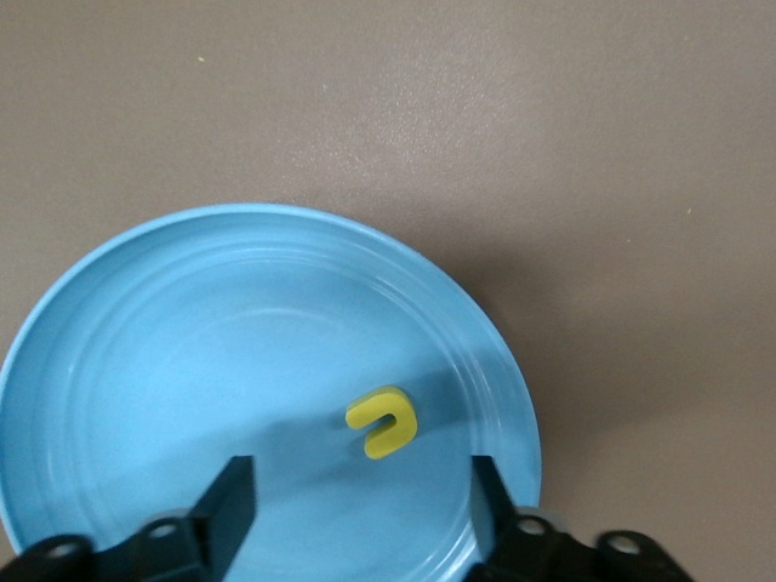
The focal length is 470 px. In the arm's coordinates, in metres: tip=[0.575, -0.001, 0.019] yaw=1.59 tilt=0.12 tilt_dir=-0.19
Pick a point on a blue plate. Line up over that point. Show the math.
Blue plate: at (220, 332)
Going straight down, the gripper lands at: (365, 449)
Offset right in the image ≈ -0.054 m
Offset up in the image ≈ 0.046 m
Image right, in the arm's axes = (cos(yaw), sin(yaw)) = (cos(1.59), sin(1.59)) = (-0.019, 1.000)
Image up, in the arm's axes = (-sin(yaw), cos(yaw)) = (-1.000, -0.019)
Move = offset right × image right + offset up × image up = -0.054 × (-0.019, 1.000) + 0.046 × (-1.000, -0.019) = (-0.045, -0.055) m
Goal = tip + move = (0.575, -0.001) + (-0.045, -0.055) = (0.530, -0.056) m
Distance to move = √((-0.045)² + (-0.055)²) = 0.071 m
Lined up to begin with (within 0.02 m)? 0.071 ≥ 0.02, so no
